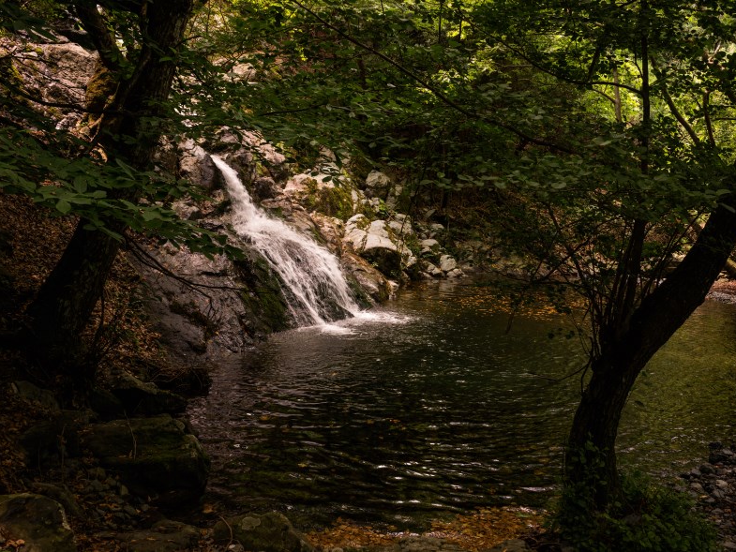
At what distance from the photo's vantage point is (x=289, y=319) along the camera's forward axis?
14.9m

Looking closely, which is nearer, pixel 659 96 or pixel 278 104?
pixel 278 104

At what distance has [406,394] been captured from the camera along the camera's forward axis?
10.4 m

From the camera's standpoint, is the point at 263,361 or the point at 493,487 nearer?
the point at 493,487

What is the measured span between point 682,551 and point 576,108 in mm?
4287

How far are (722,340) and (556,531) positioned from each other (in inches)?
564

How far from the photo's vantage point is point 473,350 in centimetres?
1376

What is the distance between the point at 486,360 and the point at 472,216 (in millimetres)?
7251

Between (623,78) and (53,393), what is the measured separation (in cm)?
1215

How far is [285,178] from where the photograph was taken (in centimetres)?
2209

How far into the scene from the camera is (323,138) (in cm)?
473

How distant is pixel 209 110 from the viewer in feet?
16.2

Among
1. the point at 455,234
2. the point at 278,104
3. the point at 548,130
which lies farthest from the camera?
the point at 455,234

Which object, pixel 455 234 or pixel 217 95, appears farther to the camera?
pixel 455 234

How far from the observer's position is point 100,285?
6.99 metres

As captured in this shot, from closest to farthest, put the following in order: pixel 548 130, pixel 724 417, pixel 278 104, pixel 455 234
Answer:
pixel 548 130, pixel 278 104, pixel 455 234, pixel 724 417

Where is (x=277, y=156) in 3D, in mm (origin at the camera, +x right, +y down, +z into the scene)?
(-3857, -5054, 21755)

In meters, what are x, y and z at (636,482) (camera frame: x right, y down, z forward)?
(3.00, 2.31, 5.64)

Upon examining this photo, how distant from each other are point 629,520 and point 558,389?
6.22m

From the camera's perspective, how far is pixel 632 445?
27.7ft

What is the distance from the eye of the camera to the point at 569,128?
14.0 ft

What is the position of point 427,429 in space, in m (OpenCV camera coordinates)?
(1.02, 2.65, 8.76)

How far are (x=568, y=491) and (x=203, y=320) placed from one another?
922 centimetres
